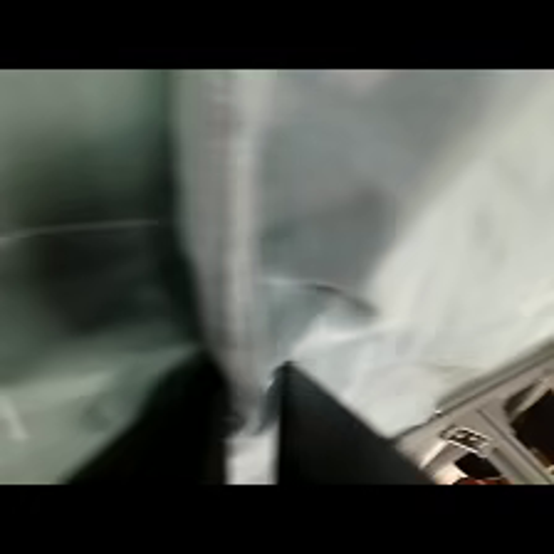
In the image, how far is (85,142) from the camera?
9.5cm
